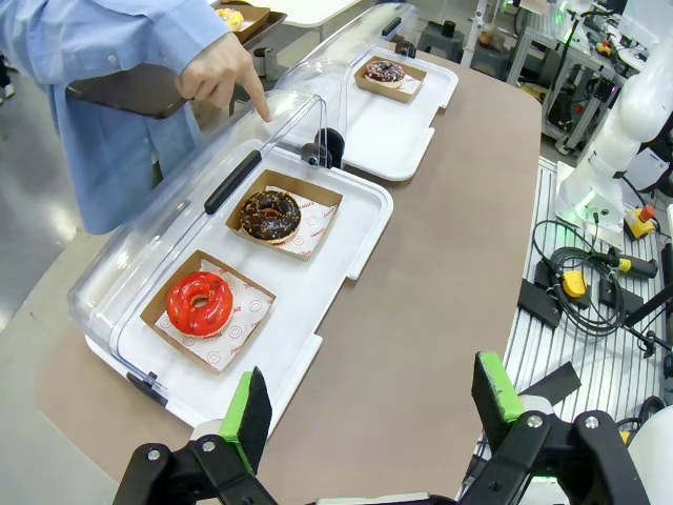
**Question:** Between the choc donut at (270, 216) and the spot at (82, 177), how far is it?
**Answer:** The Euclidean distance from the spot at (82, 177) to the choc donut at (270, 216) measures 12.3 in.

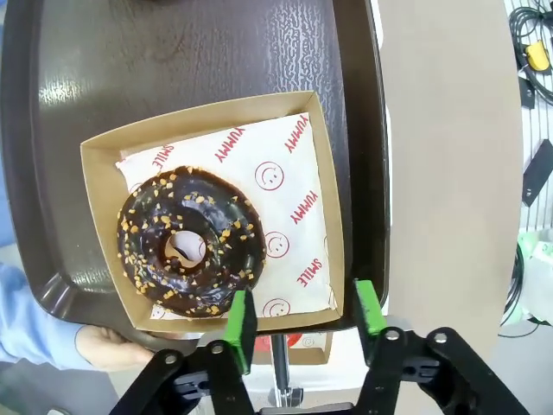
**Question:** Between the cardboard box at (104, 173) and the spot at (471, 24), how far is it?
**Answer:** The Euclidean distance from the spot at (471, 24) to the cardboard box at (104, 173) measures 19.6 in.

